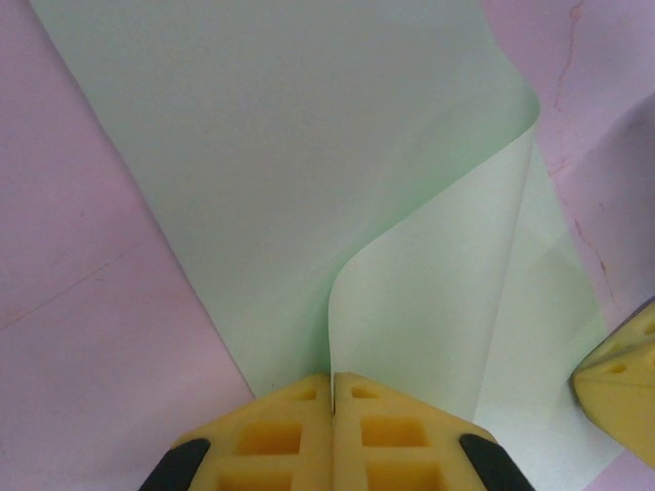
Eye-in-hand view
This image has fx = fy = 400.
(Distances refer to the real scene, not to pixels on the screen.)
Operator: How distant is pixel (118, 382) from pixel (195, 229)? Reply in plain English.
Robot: The estimated distance from pixel (118, 382) to pixel (195, 229) is 3.5 cm.
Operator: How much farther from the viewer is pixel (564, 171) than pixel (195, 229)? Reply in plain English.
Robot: Behind pixel (195, 229), at a greater camera distance, sits pixel (564, 171), by 3.2 cm.
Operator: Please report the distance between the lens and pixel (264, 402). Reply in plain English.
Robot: The z-distance from the camera to pixel (264, 402) is 7.7 cm.
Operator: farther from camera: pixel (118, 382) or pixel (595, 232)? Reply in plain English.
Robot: Measured from the camera, the farther of pixel (118, 382) and pixel (595, 232) is pixel (595, 232).
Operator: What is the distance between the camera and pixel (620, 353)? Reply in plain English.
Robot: Pixel (620, 353) sits 11.2 cm from the camera.
